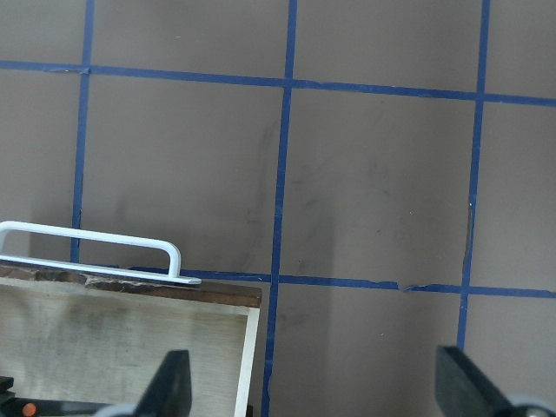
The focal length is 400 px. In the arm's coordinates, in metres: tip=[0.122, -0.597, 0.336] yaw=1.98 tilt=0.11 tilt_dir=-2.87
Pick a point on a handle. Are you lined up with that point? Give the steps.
Handle: pixel (6, 226)
Going straight down, the gripper lands at: (286, 260)
Error right in the image: about -0.247 m
Error up in the image: about 0.052 m
Image right, in the arm's axes = (cos(yaw), sin(yaw)) = (cos(1.98), sin(1.98)) = (-0.398, 0.917)
Image up, in the arm's axes = (-sin(yaw), cos(yaw)) = (-0.917, -0.398)
Move = error right * image right + error up * image up = -0.247 * (-0.398, 0.917) + 0.052 * (-0.917, -0.398) = (0.051, -0.247) m
Target = tip + move = (0.122, -0.597) + (0.051, -0.247) = (0.173, -0.844) m
Distance to move = sqrt(0.051^2 + (-0.247)^2) = 0.252 m
Lined up (within 0.02 m)? 0.252 >= 0.02, so no
